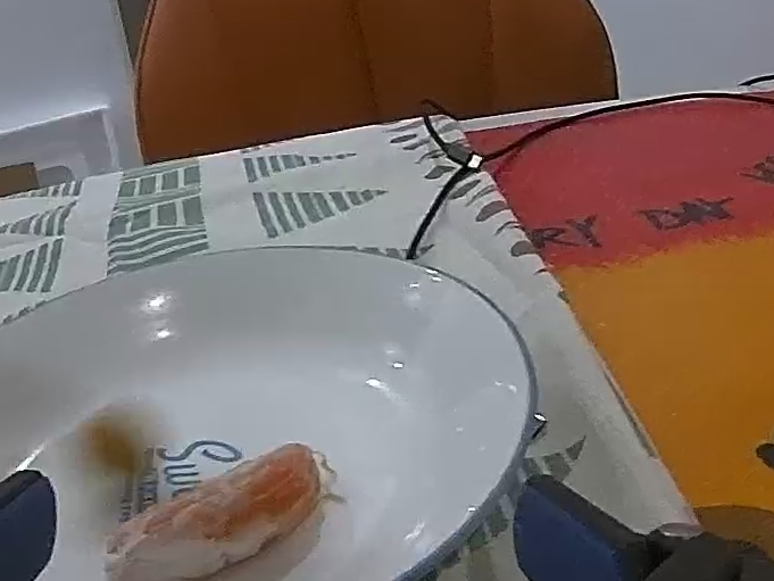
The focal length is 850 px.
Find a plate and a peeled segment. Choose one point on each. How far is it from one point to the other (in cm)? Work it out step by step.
Plate: at (485, 349), depth ≈ 25.1 cm
Peeled segment: at (223, 525), depth ≈ 21.7 cm
Difference in the image plane ≈ 8.9 cm
Depth difference = 25.1 − 21.7 = 3.4 cm
Distance = √(difference in the image plane² + depth difference²) = √(8.9² + 3.4²) = 9.5 cm
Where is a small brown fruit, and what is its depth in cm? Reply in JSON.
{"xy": [110, 439], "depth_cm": 28.9}
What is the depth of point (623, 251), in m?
0.37
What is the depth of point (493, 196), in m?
0.40
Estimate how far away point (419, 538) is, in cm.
19.5
